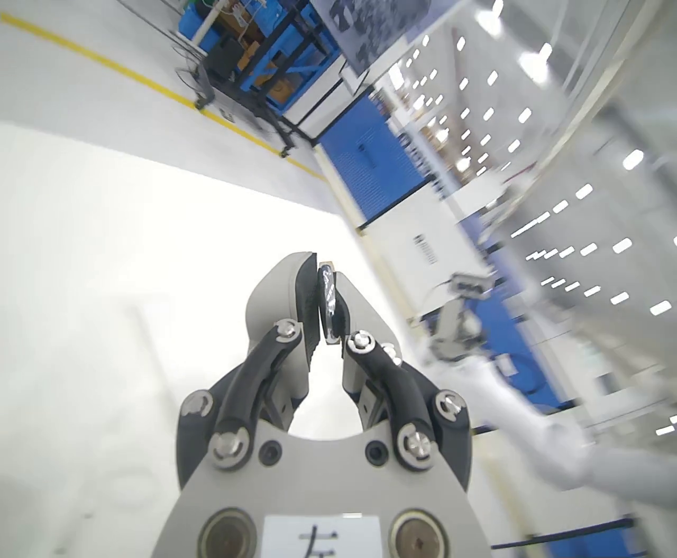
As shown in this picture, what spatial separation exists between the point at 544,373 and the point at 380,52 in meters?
3.722

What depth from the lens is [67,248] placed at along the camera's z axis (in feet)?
0.674

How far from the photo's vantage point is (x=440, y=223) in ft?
9.583

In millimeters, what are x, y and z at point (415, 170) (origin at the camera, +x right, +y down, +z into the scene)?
(1030, -1290, 2978)

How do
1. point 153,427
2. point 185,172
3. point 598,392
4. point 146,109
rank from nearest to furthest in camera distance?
1. point 153,427
2. point 185,172
3. point 146,109
4. point 598,392

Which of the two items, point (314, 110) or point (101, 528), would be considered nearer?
point (101, 528)

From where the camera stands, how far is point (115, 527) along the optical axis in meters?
0.152

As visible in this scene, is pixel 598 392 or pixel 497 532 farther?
pixel 598 392

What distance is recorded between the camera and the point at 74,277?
0.661ft

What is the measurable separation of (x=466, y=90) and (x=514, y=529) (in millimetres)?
7122

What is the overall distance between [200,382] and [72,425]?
10.2 centimetres

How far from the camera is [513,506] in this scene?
281.2cm

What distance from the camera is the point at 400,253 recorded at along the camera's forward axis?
3.200m

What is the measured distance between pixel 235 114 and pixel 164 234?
241.3 centimetres

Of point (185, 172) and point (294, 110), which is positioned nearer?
point (185, 172)

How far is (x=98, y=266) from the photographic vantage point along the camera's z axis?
221mm

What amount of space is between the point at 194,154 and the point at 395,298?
8.625 ft

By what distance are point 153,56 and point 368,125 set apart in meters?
2.379

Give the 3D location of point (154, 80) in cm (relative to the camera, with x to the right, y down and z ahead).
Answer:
(-111.7, -127.5, 151.0)

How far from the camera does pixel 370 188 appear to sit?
10.780ft

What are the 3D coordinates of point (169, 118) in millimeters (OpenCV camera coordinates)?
(-967, -976, 1466)

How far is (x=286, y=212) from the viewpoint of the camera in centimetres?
56.5

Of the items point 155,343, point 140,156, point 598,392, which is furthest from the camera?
point 598,392
